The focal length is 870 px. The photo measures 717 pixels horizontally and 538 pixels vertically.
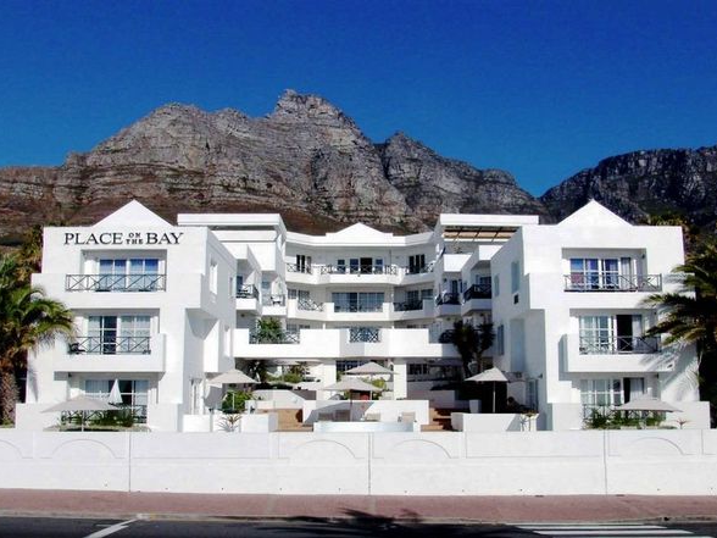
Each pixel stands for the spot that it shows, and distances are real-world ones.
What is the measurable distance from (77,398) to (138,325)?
15.9ft

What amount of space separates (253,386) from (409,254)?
1652 cm

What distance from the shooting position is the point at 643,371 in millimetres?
33715

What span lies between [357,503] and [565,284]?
55.1ft

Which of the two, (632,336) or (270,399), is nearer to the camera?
(632,336)

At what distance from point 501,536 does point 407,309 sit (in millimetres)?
36495

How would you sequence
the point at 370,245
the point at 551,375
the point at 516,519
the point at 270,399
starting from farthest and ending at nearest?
the point at 370,245
the point at 270,399
the point at 551,375
the point at 516,519

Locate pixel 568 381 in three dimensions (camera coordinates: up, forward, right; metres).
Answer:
(-4.43, 34.02, 8.30)

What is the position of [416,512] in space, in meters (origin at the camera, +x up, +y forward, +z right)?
(-5.65, 20.08, 1.34)

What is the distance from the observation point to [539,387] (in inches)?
1393

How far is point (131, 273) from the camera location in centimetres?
3579

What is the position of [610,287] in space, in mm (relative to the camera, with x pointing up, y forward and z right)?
(-750, 35241, 10308)

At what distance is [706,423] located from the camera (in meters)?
32.2

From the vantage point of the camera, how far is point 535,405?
36202 millimetres

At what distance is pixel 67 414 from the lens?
107 ft

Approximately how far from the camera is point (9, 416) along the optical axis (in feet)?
109

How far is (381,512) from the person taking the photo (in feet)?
66.1

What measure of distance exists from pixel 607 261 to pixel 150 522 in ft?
76.1

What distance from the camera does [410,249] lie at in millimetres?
56612

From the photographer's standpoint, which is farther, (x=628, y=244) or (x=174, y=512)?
(x=628, y=244)

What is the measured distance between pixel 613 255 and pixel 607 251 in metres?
0.32

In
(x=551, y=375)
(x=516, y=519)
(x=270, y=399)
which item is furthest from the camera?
(x=270, y=399)

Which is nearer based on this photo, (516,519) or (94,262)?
(516,519)
